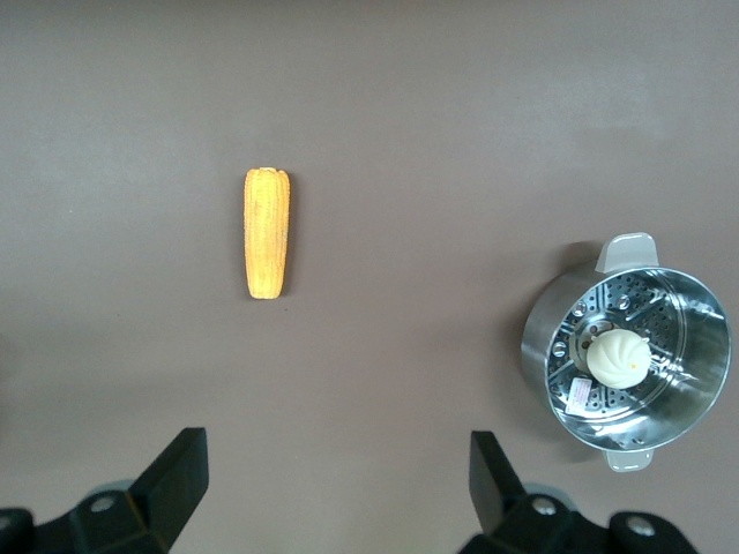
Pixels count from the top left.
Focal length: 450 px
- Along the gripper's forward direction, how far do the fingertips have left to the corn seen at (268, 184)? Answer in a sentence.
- The gripper's remaining advance to be level with the corn is 0.350 metres.
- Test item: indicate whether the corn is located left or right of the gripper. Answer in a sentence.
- In this image, the corn sits on the gripper's left.
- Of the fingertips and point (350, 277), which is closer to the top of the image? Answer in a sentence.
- Point (350, 277) is closer to the top edge than the fingertips.
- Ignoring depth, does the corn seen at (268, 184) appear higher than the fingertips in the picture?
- Yes.
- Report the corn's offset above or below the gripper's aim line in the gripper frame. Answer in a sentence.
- In the wrist view, the vertical jog that puts the tool tip in line with the corn is 0.126 metres up.
